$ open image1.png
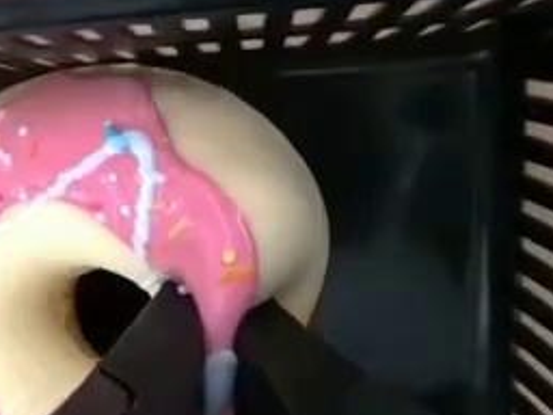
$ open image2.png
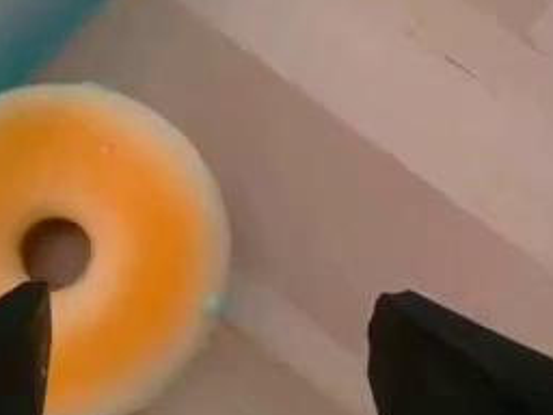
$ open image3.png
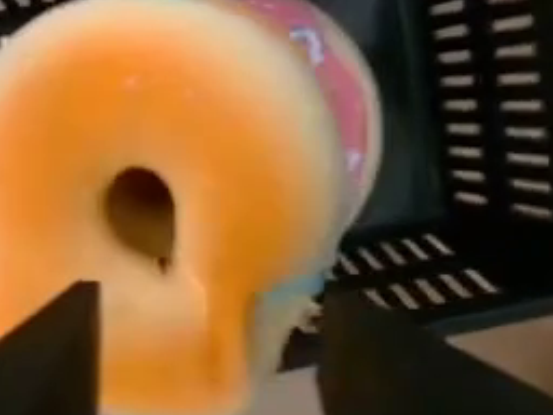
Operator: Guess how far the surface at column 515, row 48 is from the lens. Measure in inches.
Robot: 7.5 inches
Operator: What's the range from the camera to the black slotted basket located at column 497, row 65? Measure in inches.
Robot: 7.5 inches
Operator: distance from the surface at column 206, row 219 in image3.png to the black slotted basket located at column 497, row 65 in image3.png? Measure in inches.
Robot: 4.1 inches
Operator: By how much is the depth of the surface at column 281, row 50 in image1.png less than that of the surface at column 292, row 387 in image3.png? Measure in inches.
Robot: 4.4 inches
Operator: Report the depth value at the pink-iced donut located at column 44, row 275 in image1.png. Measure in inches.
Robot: 4.3 inches
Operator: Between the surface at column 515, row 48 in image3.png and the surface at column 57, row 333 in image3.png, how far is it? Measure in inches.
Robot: 5.9 inches
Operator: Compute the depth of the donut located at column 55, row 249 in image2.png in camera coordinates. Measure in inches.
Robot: 6.5 inches
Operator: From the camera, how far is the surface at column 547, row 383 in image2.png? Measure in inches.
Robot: 3.1 inches
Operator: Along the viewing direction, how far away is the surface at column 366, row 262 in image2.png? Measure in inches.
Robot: 7.6 inches
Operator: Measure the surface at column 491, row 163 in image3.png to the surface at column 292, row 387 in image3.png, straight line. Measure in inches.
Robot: 3.8 inches
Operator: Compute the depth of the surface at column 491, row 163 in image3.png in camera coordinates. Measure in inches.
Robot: 8.1 inches
